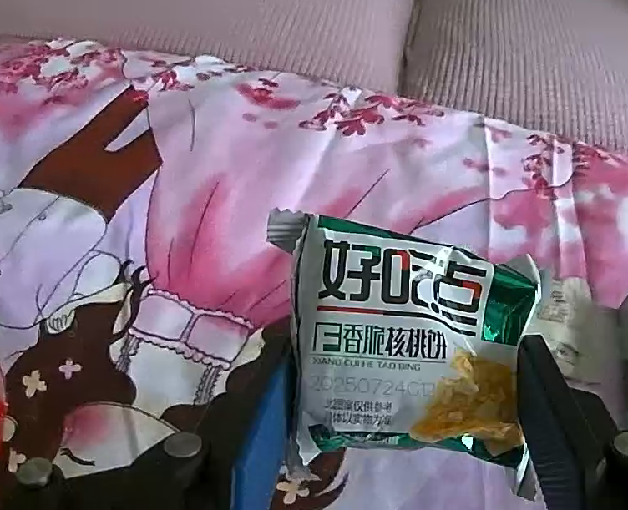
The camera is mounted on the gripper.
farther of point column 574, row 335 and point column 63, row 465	point column 574, row 335
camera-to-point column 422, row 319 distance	110 millimeters
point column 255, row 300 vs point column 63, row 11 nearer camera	point column 255, row 300
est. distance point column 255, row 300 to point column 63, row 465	128 millimeters
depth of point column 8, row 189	284 millimeters
